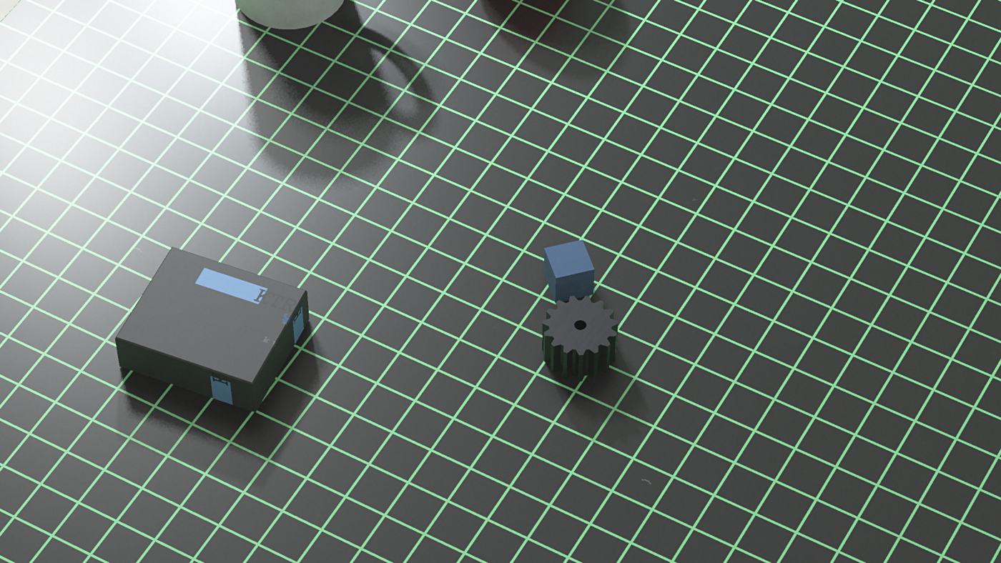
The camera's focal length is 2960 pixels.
Looking at this photo, what's the depth of the gear at column 580, row 338? (Unit: feet) Round it. Depth: 5 ft.
Camera distance of the cube at column 568, row 271? (Unit: feet) Round it. About 5 ft from the camera.
What's the depth to the point at column 424, row 304? (Unit: feet) Round it. About 5 ft.
Is the box at column 212, row 329 nearer than 8 ft to the camera or not? yes
The point at column 285, row 329 is how far from the camera? (Unit: feet) Round it. Close to 5 ft.
Range to the point at column 265, row 344? (Unit: feet) Round it. 5 ft from the camera.
Say whether the point at column 593, row 316 is located less than 8.1 ft from the camera that shot this. yes
Report the depth value at the point at column 189, row 258. (Unit: feet) Round it. That's 5 ft.
